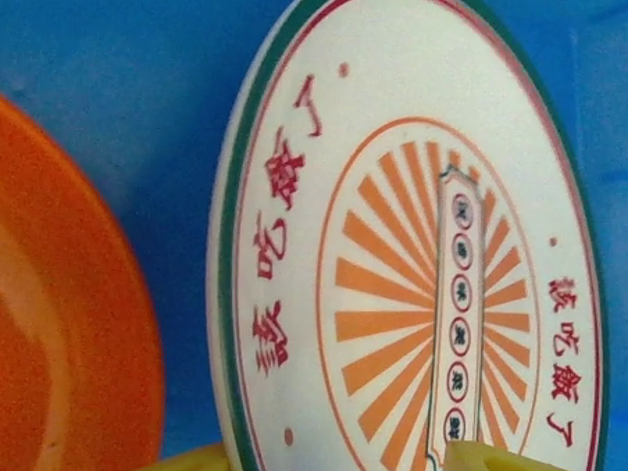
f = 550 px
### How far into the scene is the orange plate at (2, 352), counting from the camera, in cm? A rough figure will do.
11 cm

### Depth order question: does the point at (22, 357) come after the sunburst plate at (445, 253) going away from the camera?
no

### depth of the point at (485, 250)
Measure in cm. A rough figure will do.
16 cm

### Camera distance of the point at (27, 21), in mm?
125 mm

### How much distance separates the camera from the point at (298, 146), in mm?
108 mm

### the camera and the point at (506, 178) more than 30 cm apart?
no

